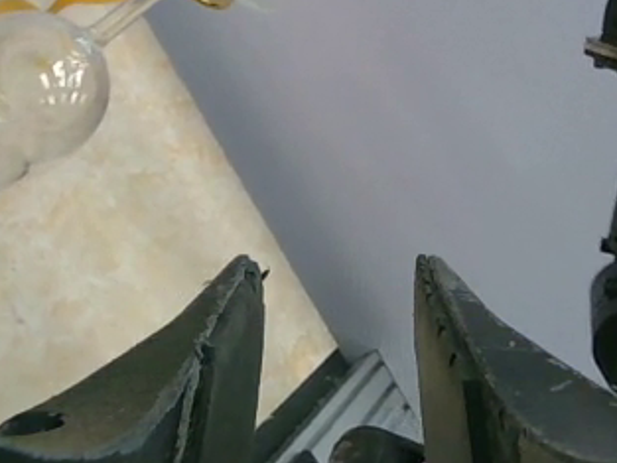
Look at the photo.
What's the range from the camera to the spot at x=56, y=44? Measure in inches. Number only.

12.8

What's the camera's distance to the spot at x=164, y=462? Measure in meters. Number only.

0.071

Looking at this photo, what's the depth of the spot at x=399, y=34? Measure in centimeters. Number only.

80.7

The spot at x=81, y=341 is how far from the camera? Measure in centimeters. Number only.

59.6

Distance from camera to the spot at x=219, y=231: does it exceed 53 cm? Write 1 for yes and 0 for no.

1

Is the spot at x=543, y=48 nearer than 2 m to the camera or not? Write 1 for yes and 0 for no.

1

